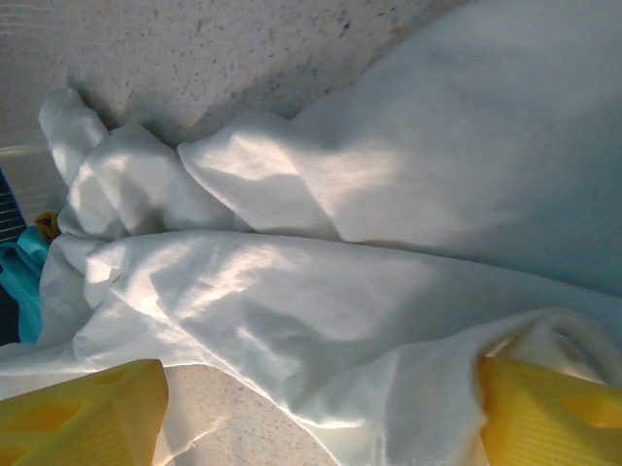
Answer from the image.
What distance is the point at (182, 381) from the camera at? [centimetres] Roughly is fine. Around 41 centimetres.
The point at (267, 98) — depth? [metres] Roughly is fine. 0.19 metres from the camera.
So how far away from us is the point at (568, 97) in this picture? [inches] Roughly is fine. I'd estimate 4 inches.
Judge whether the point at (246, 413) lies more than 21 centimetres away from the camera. Yes.
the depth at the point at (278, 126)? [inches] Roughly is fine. Roughly 6 inches from the viewpoint.
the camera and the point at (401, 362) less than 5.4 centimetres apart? No.
